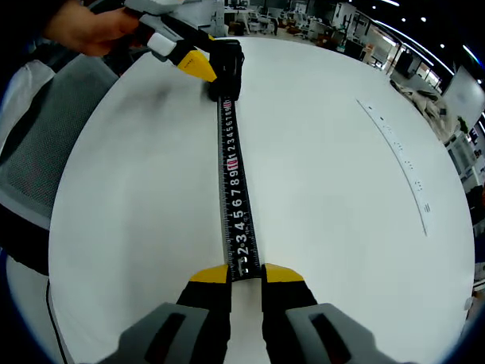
The table located at x=324, y=165 is more remote from the camera than the spot at x=249, y=221 by 0.04 metres.
The range from the camera to the spot at x=246, y=214 is 0.13 metres.
Looking through the camera, the spot at x=280, y=93 is about 0.24 metres away.
The depth of the spot at x=312, y=212 is 0.15 metres.
From where the picture was taken, the spot at x=204, y=125 is about 0.20 metres away.
Between the spot at x=246, y=237 and the spot at x=333, y=107, the nearer to the camera turns out to be the spot at x=246, y=237.
